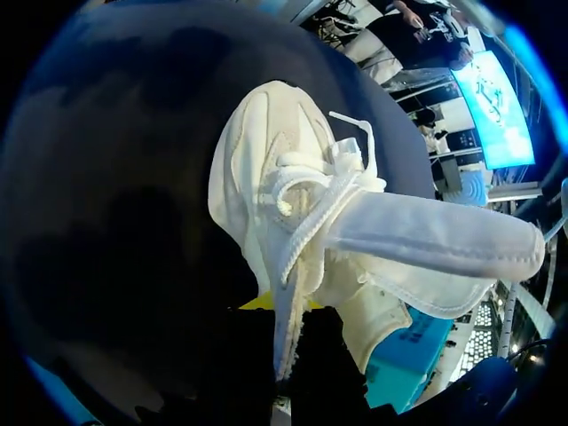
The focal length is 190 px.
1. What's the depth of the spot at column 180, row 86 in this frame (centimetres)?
around 13.6 centimetres
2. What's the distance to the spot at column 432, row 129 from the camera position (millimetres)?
around 2545 millimetres
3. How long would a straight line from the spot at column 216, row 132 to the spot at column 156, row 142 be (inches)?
around 2.3 inches
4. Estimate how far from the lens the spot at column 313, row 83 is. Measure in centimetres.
around 23.7 centimetres
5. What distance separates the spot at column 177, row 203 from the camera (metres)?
around 0.138 metres
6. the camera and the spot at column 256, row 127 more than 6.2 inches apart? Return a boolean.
false
